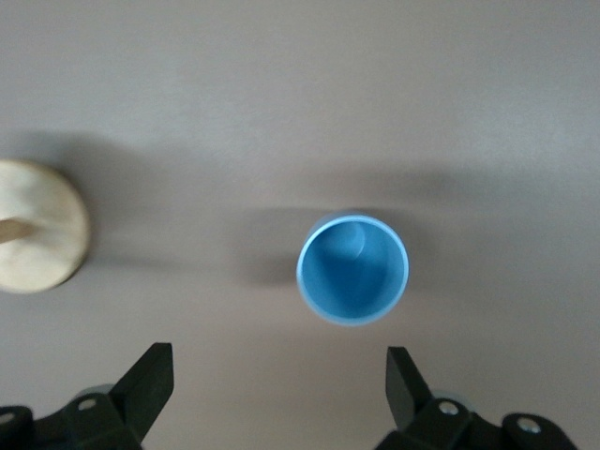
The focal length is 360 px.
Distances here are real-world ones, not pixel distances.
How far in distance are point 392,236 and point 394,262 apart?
0.089 feet

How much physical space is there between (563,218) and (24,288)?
21.18 inches

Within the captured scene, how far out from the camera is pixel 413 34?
1.055ft

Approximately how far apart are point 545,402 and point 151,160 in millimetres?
481

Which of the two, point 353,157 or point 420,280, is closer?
point 353,157

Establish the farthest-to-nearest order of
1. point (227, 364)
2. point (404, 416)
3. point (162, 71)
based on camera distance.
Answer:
point (227, 364)
point (162, 71)
point (404, 416)

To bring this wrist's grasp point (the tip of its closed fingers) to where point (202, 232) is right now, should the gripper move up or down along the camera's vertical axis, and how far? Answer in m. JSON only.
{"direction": "up", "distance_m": 0.058}

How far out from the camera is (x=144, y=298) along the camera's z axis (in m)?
0.373

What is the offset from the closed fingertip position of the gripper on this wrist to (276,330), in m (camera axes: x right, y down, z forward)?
(-0.018, 0.043, 0.214)

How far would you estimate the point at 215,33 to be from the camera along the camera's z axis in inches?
12.73

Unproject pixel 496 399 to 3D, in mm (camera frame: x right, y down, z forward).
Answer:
(209, 185, 390)

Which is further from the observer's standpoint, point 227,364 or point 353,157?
point 227,364

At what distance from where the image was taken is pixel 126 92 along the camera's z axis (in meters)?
0.334

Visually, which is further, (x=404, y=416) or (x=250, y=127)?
(x=250, y=127)

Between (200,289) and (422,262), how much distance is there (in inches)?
8.89

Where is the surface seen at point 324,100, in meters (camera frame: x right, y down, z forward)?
(0.020, -0.118, 0.334)

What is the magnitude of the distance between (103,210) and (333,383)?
0.296 meters

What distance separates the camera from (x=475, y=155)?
341 millimetres

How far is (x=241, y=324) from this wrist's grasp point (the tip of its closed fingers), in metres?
0.222

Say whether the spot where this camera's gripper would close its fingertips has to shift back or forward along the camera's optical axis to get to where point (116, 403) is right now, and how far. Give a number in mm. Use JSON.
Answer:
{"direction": "back", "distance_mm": 49}

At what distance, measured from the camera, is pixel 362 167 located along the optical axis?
1.131 feet

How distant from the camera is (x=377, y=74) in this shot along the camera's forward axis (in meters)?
0.329

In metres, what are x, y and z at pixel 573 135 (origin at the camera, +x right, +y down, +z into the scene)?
(0.253, -0.088, 0.337)

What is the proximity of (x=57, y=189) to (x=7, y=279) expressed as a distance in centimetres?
10.9

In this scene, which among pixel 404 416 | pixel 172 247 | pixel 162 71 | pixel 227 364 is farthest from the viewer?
pixel 227 364

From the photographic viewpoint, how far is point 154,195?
0.352 metres

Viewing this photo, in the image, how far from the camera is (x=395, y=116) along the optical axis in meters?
0.335
